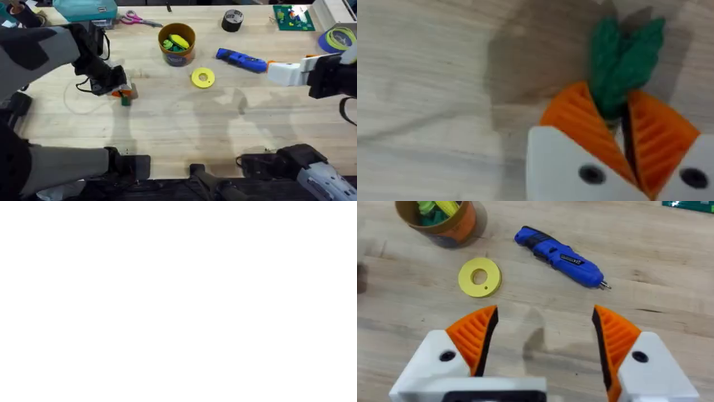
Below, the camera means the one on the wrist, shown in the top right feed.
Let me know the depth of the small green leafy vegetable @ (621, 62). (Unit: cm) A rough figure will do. Approximately 18 centimeters
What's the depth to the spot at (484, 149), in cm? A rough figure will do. Approximately 22 centimeters
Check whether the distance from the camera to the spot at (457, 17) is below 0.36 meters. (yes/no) Yes
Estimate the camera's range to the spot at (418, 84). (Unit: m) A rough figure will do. Approximately 0.19 meters
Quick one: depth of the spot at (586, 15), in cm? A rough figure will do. Approximately 18 centimeters
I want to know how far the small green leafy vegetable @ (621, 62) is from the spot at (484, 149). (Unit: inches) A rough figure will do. Approximately 4 inches
